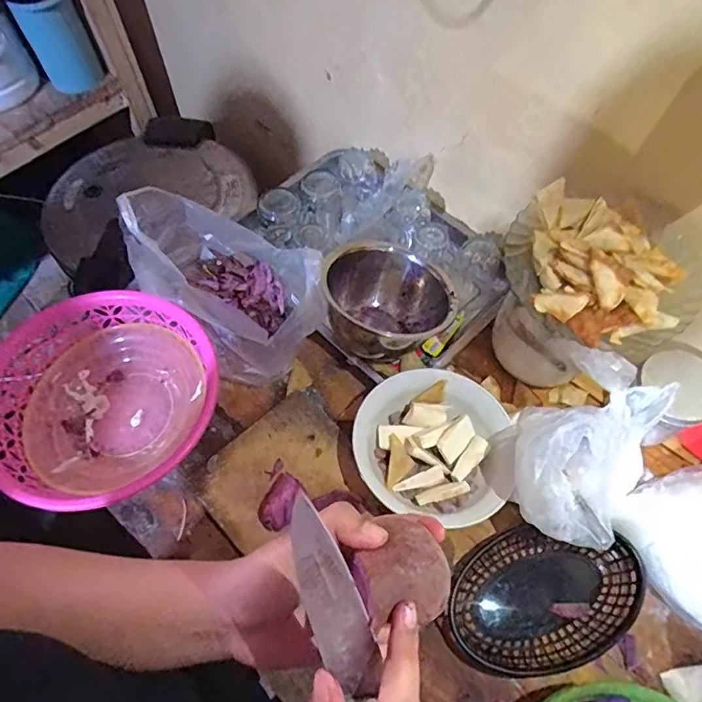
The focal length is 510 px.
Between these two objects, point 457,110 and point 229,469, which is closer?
point 229,469

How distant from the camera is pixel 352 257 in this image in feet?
2.17

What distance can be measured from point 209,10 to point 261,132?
38.7 cm

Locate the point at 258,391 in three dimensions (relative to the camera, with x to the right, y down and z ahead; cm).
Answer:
(-12.2, 5.4, 66.8)

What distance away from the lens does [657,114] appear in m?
0.49

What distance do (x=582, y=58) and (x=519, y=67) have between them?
0.246 feet

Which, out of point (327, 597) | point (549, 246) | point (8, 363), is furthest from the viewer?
point (8, 363)

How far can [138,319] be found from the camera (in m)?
0.64

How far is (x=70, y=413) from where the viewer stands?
0.63 m

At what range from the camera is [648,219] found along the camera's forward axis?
55.2 centimetres

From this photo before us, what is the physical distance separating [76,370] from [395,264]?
0.43 m

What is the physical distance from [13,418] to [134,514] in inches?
6.89

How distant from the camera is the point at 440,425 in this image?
614 millimetres

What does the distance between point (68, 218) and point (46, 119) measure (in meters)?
0.19

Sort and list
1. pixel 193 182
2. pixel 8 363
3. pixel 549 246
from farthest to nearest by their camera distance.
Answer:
1. pixel 193 182
2. pixel 8 363
3. pixel 549 246

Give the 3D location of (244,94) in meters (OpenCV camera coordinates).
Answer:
(-0.202, -0.484, 0.959)

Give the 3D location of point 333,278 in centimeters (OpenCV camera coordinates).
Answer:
(-2.4, -9.7, 67.5)

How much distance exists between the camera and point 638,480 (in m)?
0.61

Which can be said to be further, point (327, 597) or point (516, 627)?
point (516, 627)

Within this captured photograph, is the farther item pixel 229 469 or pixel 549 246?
pixel 229 469

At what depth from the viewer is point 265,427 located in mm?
628

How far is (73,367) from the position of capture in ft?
2.10

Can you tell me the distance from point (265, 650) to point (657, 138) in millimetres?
563
